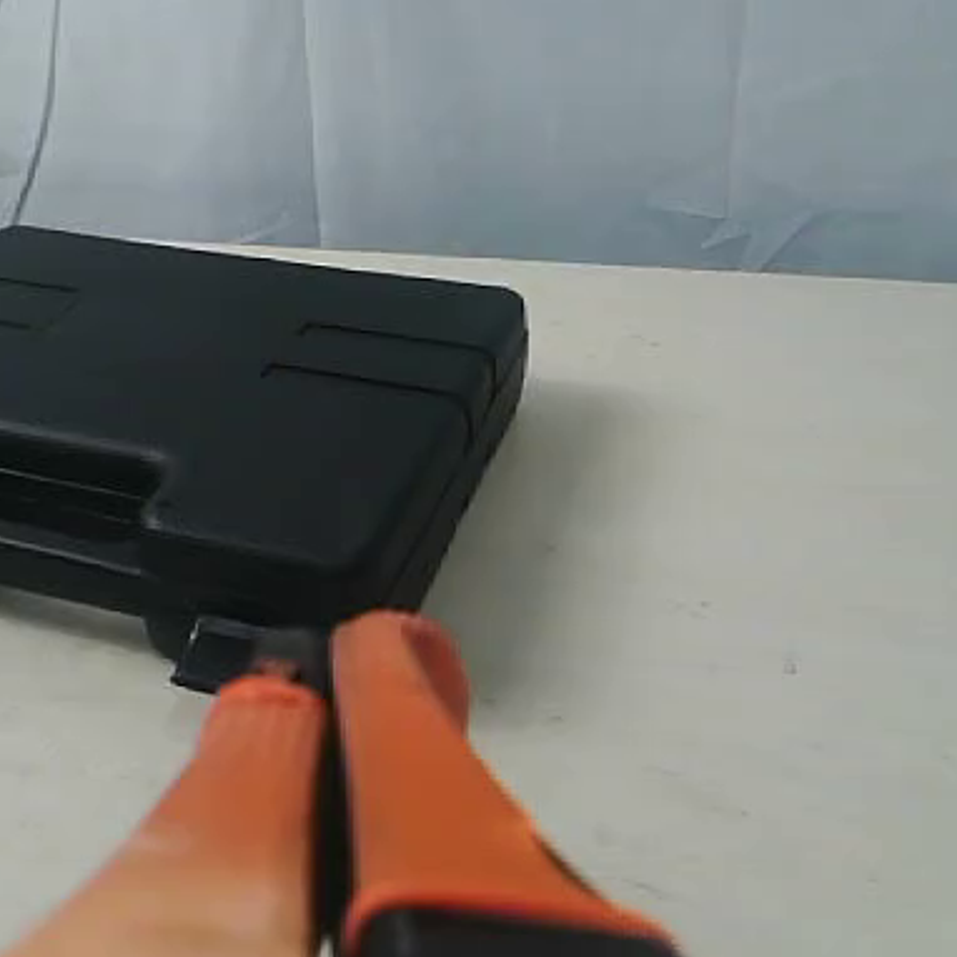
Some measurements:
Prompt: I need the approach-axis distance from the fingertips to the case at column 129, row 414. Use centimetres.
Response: 31.9

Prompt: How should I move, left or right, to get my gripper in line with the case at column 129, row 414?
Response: left

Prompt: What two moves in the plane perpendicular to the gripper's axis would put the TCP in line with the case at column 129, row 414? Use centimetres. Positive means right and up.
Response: (-7.2, -9.5)

